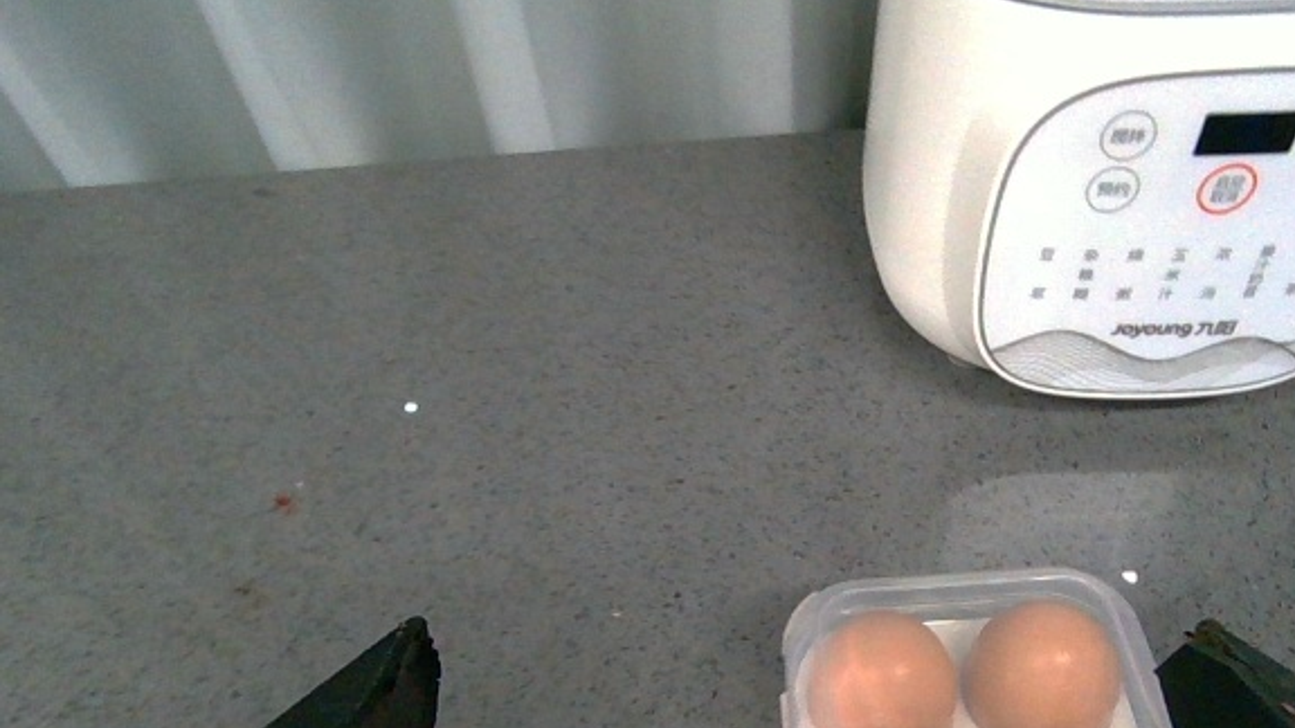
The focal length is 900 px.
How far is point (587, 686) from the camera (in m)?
0.307
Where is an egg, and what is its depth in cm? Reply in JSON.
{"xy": [1042, 666], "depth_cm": 23.9}
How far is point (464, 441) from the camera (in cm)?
39.6
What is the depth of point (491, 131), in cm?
57.0
